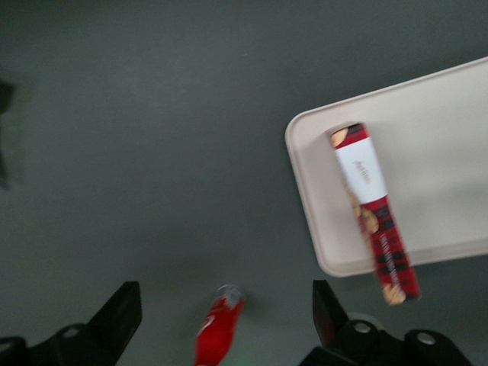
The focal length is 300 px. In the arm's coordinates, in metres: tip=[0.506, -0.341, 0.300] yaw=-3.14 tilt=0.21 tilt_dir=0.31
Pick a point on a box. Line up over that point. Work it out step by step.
Box: at (374, 210)
Where the gripper would land: (275, 177)
Offset right in the picture ≈ 0.131 m
Offset up in the picture ≈ -0.026 m
Picture right, in the arm's axes = (cos(yaw), sin(yaw)) = (cos(-3.14), sin(-3.14)) = (-1.000, -0.002)
Picture up, in the arm's axes = (-sin(yaw), cos(yaw)) = (0.002, -1.000)
Move = offset right × picture right + offset up × picture up = 0.131 × (-1.000, -0.002) + (-0.026) × (0.002, -1.000) = (-0.131, 0.026) m
New position = tip + move = (0.506, -0.341) + (-0.131, 0.026) = (0.375, -0.315) m
Distance to move = √((-0.131)² + 0.026²) = 0.134 m
Already lined up (within 0.02 m)? 0.134 ≥ 0.02, so no
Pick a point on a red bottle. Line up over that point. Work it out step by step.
Red bottle: at (217, 329)
Where the gripper would land: (275, 177)
Offset right in the picture ≈ -0.073 m
Offset up in the picture ≈ -0.212 m
Picture right, in the arm's axes = (cos(yaw), sin(yaw)) = (cos(-3.14), sin(-3.14)) = (-1.000, -0.002)
Picture up, in the arm's axes = (-sin(yaw), cos(yaw)) = (0.002, -1.000)
Move = offset right × picture right + offset up × picture up = -0.073 × (-1.000, -0.002) + (-0.212) × (0.002, -1.000) = (0.073, 0.212) m
New position = tip + move = (0.506, -0.341) + (0.073, 0.212) = (0.579, -0.129) m
Distance to move = √(0.073² + 0.212²) = 0.224 m
Already lined up (within 0.02 m)? 0.224 ≥ 0.02, so no
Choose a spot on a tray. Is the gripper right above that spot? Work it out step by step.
Tray: at (450, 123)
Where the gripper would land: (275, 177)
Offset right in the picture ≈ 0.228 m
Offset up in the picture ≈ 0.081 m
Picture right, in the arm's axes = (cos(yaw), sin(yaw)) = (cos(-3.14), sin(-3.14)) = (-1.000, -0.002)
Picture up, in the arm's axes = (-sin(yaw), cos(yaw)) = (0.002, -1.000)
Move = offset right × picture right + offset up × picture up = 0.228 × (-1.000, -0.002) + 0.081 × (0.002, -1.000) = (-0.228, -0.081) m
New position = tip + move = (0.506, -0.341) + (-0.228, -0.081) = (0.278, -0.422) m
Distance to move = √((-0.228)² + (-0.081)²) = 0.242 m
Lined up (within 0.02 m)? 0.242 ≥ 0.02, so no
